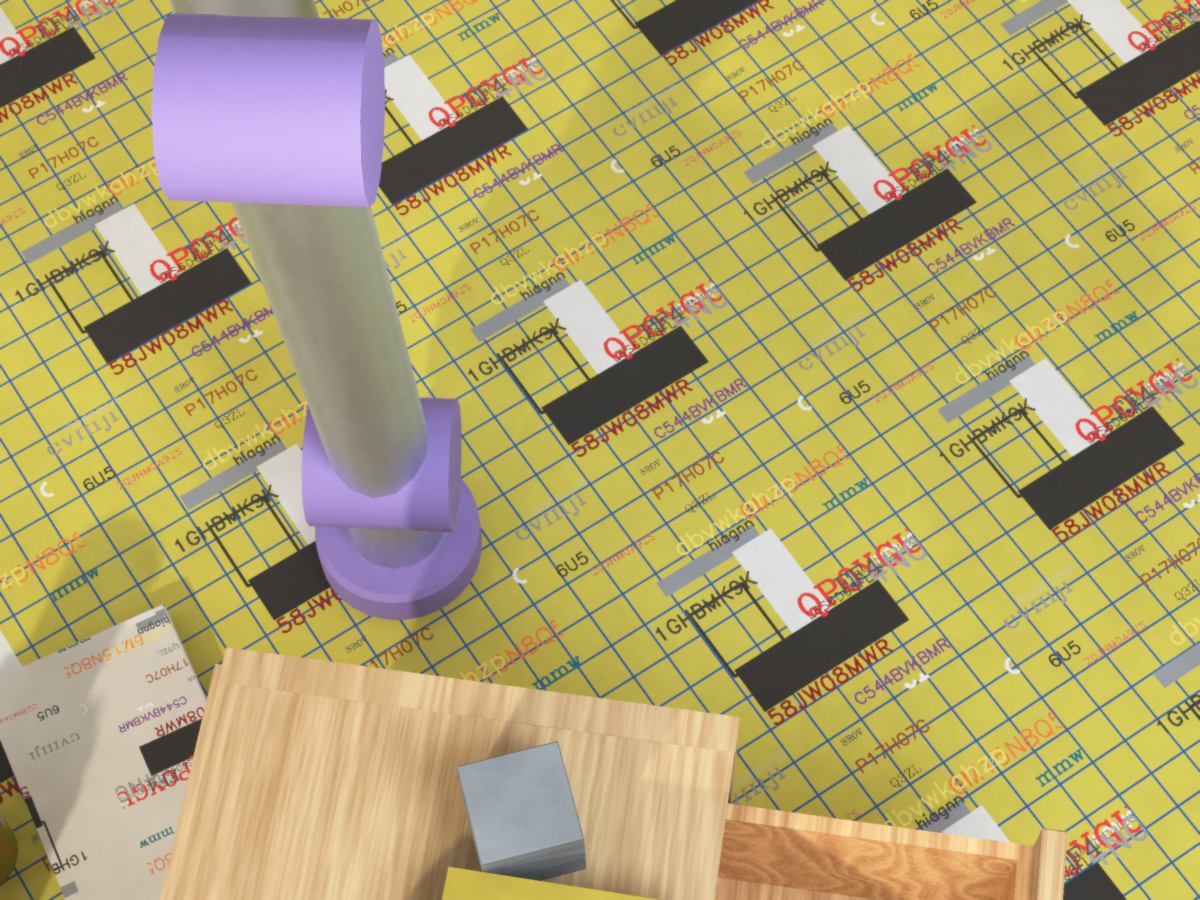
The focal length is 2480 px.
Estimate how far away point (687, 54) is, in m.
1.72
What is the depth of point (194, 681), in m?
1.50
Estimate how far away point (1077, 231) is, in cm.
165.5
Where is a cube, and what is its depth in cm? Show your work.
Pixel: (523, 814)
Opposite edges: (507, 754), (538, 880)
Span in the image = √((538 − 507)² + (880 − 754)²) = 130 px
Actual span ≈ 6.2 cm
Distance from the camera = focal length × actual span ÷ span in the image = 2480 × 6.2 ÷ 130 = 118.3 cm
